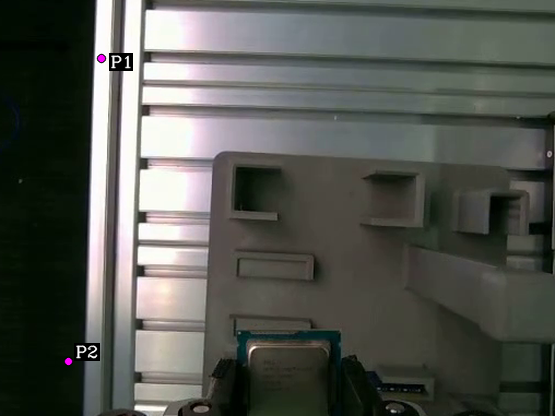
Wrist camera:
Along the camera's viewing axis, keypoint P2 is 115.8 centimeters out.
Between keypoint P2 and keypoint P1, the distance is 109.0 centimeters.
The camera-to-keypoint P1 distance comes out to 31.6 centimeters.
